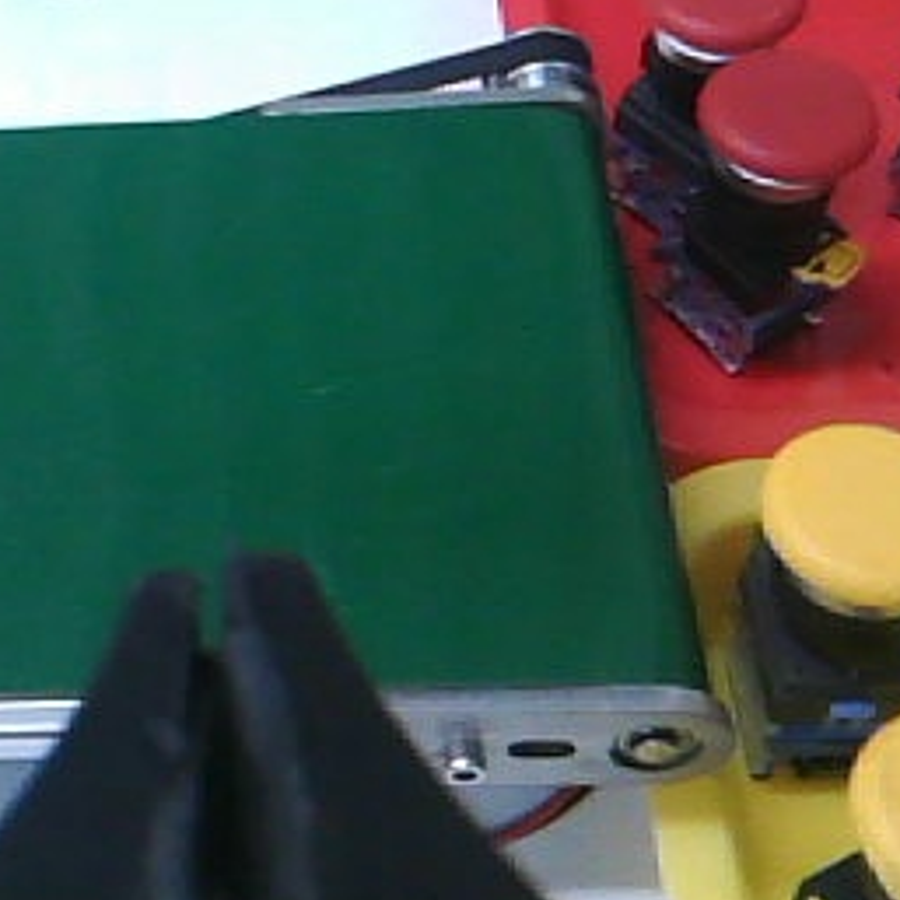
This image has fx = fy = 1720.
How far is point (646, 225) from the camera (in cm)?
46.1
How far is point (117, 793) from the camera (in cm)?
8.3
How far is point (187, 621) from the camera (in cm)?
10.2
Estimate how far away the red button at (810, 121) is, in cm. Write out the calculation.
Actual size ≈ 3.7 cm
Endpoints: (701, 94), (874, 138)
Size in the image = √((874 - 701)² + (138 - 94)²) = 179 px
Depth = focal length × actual size / size in the image = 1720 × 3.7 / 179 = 35.6 cm
